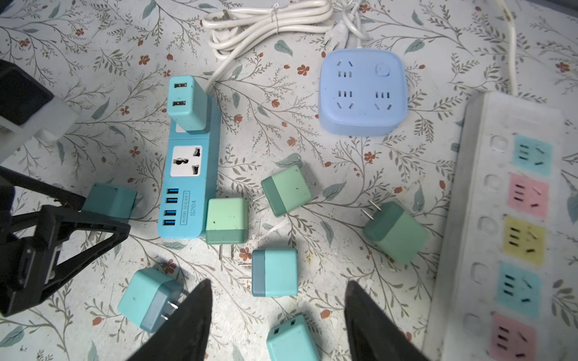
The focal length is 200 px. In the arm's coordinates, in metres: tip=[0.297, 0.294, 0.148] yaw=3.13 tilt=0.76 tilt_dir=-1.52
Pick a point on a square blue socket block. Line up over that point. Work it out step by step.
Square blue socket block: pixel (363, 92)
Going straight down, the gripper lands at: (283, 264)
Error right in the image ≈ 0.096 m
Error up in the image ≈ 0.174 m
Image right, in the arm's axes = (cos(yaw), sin(yaw)) = (cos(3.13), sin(3.13)) = (-1.000, 0.012)
Image up, in the arm's axes = (-sin(yaw), cos(yaw)) = (-0.012, -1.000)
Move = error right × image right + error up × image up = 0.096 × (-1.000, 0.012) + 0.174 × (-0.012, -1.000) = (-0.098, -0.173) m
Goal = tip + move = (0.297, 0.294) + (-0.098, -0.173) = (0.199, 0.121) m
Distance to move = √((-0.098)² + (-0.173)²) = 0.199 m
Lined up to begin with (within 0.02 m)? 0.199 ≥ 0.02, so no
